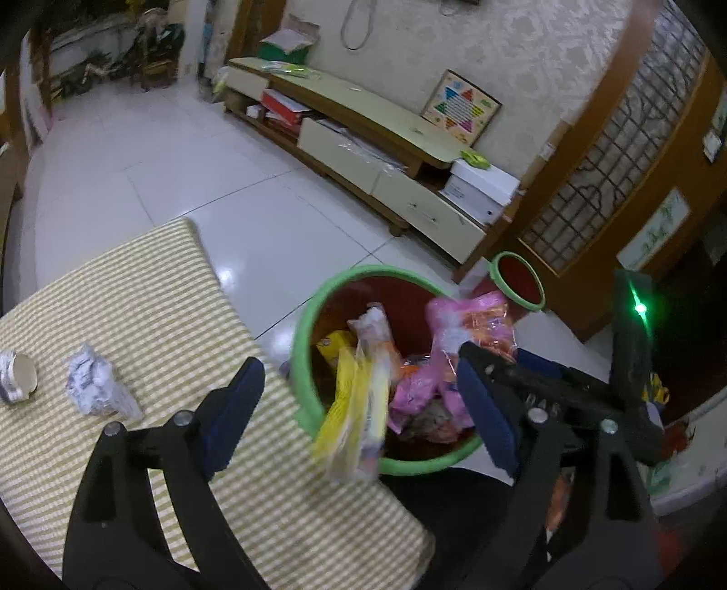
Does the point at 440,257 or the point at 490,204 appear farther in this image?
the point at 440,257

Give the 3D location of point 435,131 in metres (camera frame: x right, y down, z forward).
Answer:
(0.317, -0.665, 1.054)

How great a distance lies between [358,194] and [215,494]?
1.163m

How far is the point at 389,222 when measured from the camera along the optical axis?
1197 mm

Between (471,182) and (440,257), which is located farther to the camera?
(440,257)

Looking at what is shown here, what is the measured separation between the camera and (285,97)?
1.118 metres

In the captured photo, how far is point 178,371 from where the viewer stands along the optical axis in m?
0.217

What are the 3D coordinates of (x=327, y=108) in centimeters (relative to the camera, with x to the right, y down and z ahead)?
(-14.5, -75.3, 101.7)

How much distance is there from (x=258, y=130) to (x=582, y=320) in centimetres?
208.4

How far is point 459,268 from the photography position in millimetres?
1059

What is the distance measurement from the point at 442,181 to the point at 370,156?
30.3 cm

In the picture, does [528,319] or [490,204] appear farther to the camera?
[528,319]

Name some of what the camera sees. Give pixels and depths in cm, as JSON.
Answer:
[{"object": "table", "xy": [136, 291], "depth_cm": 24.2}, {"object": "bin", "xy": [306, 363], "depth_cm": 24.2}]

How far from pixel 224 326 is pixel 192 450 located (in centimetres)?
22.9

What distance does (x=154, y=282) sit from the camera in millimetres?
258

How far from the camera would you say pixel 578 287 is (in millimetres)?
1039

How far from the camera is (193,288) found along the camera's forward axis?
10.80 inches

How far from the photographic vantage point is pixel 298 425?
0.230 meters
